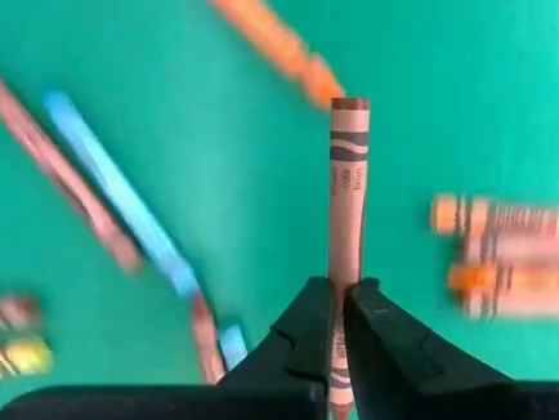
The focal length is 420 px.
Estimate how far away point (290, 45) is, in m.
0.162
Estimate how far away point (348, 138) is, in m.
0.095
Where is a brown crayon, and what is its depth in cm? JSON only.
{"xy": [350, 108], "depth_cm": 9.4}
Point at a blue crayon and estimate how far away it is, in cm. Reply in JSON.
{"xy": [159, 245], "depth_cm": 15.3}
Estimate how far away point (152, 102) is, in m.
0.160
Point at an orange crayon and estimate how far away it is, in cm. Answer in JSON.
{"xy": [479, 217], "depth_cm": 16.5}
